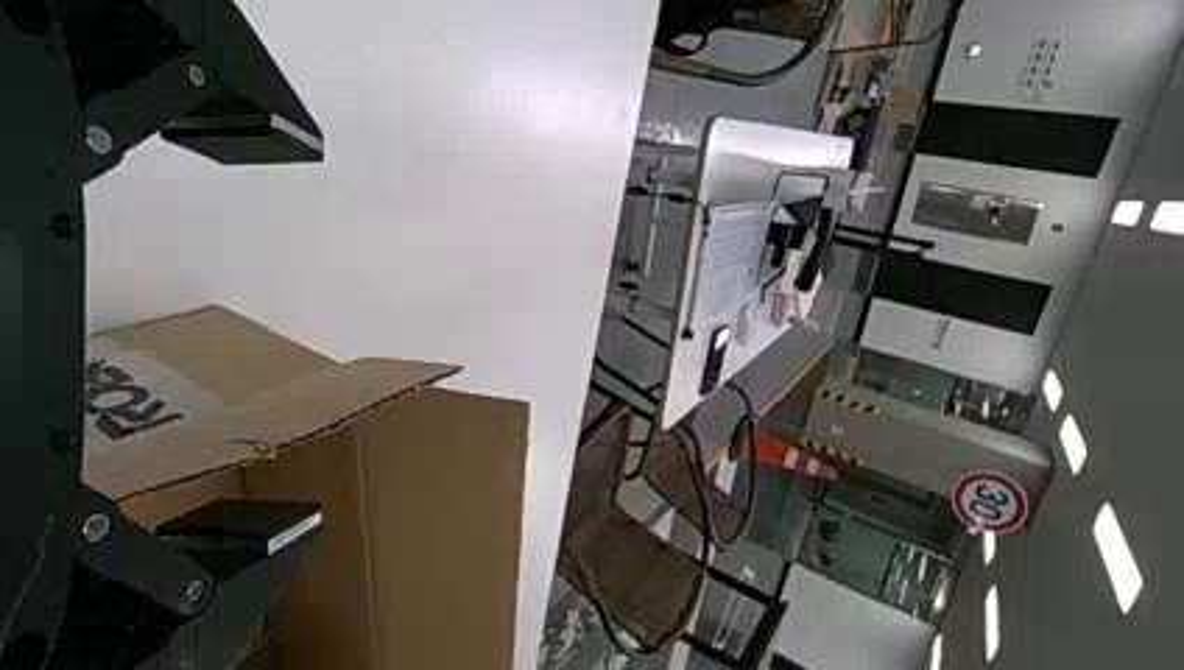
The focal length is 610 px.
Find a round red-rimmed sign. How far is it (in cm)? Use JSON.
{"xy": [989, 498], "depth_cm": 419.3}
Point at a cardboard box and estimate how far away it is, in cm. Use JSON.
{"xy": [397, 570], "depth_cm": 27.4}
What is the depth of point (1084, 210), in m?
8.032
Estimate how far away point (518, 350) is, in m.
0.516
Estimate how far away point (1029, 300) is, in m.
8.566
